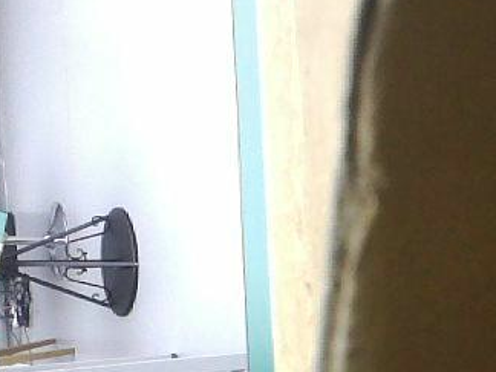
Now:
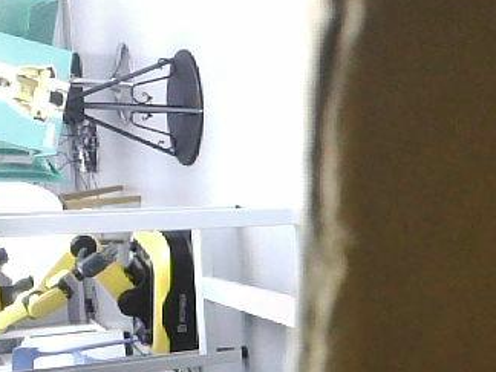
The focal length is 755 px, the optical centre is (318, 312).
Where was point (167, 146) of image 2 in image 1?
[102, 298]
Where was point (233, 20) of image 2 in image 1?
[165, 180]
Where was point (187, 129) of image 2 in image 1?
[122, 281]
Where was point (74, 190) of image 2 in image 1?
[5, 346]
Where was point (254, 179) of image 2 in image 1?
[190, 327]
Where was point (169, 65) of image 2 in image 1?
[103, 222]
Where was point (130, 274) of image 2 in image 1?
out of view
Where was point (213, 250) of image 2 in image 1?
out of view
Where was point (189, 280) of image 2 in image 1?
out of view
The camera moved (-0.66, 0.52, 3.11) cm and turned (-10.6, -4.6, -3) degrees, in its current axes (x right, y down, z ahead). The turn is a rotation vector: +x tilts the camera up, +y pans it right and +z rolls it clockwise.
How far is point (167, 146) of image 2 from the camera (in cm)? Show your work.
Match in image 1: (102, 298)
Lens distortion: small
Without the rotation = (102, 298) rotated by (10.6, 4.6, 3) degrees = (167, 148)
Disparity in y = 148 - 146 = 2 px, too small to triangulate
Depth by eye ~ 394.9 cm
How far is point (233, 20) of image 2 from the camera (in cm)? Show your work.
Match in image 1: (165, 180)
Lens distortion: small
Without the rotation = (165, 180) rotated by (10.6, 4.6, 3) degrees = (232, 25)
Disparity in y = 25 - 20 = 5 px, too small to triangulate
Depth by eye ~ 313.7 cm
